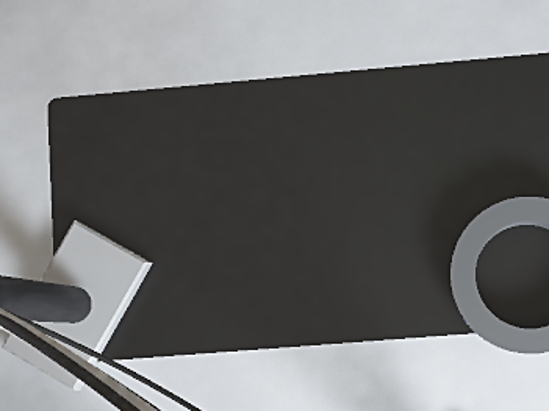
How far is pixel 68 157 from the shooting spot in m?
0.811

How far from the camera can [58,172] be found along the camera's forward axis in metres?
0.811

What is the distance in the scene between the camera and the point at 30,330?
1.929 feet

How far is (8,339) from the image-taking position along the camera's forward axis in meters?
0.784

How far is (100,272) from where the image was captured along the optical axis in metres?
0.780

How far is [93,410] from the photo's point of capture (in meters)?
0.783
